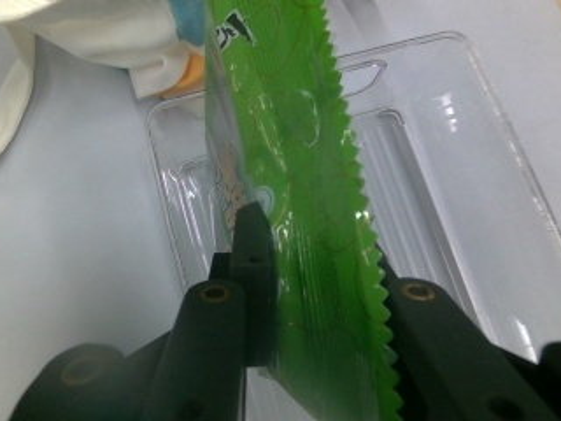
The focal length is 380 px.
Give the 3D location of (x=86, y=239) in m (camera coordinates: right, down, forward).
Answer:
(-0.116, 0.017, 0.221)

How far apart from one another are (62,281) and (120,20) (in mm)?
147

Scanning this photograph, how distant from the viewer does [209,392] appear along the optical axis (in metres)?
0.050

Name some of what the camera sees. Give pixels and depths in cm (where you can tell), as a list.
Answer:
- packet (291, 158)
- tray (451, 176): 24.9 cm

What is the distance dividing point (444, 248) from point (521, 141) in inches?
3.64

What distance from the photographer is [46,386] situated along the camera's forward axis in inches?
2.13

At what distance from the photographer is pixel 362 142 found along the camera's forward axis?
0.809 feet

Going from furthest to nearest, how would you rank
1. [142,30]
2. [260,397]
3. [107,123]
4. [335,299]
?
[107,123]
[260,397]
[142,30]
[335,299]

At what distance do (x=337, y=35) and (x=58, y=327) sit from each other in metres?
0.255

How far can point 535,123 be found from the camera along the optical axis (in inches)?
10.34

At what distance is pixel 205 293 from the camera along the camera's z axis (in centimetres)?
7.4

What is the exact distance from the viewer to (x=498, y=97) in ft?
0.866

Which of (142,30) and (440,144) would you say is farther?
(440,144)

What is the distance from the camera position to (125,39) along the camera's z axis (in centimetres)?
19.0

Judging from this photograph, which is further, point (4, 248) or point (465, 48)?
point (465, 48)

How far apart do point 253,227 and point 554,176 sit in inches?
9.81

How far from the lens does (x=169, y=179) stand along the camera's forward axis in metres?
0.232

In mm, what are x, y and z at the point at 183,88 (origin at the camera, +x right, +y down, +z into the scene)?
(-57, -72, 221)
